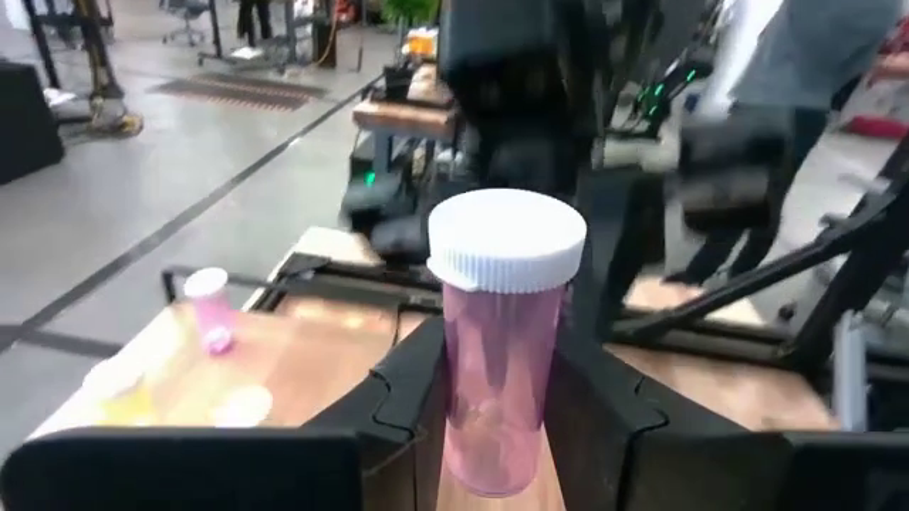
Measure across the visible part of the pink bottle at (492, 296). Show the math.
Real span ≈ 6.3 cm
Opposite edges: (454, 476), (515, 190)
Span in pixels = sqrt((515 - 454)^2 + (476 - 190)^2) = 292 px
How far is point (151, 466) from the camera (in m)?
0.034
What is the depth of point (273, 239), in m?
2.292
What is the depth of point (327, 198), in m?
2.737
